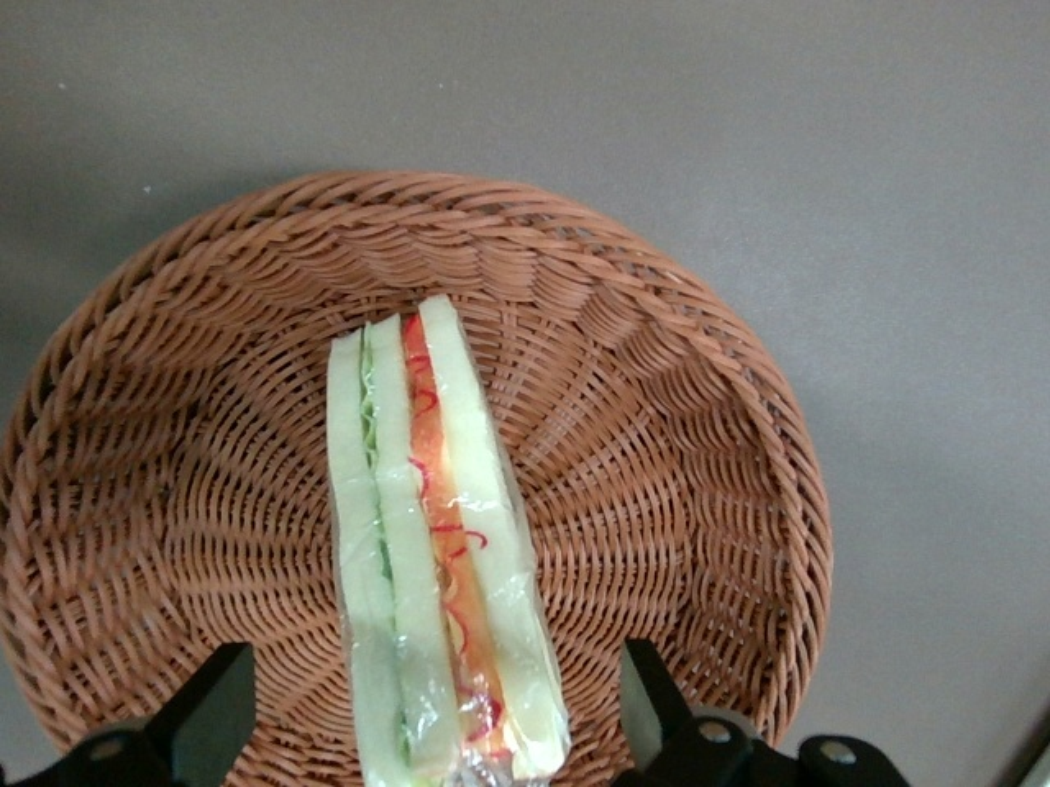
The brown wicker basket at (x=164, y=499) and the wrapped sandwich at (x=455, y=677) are 16.1 cm apart.
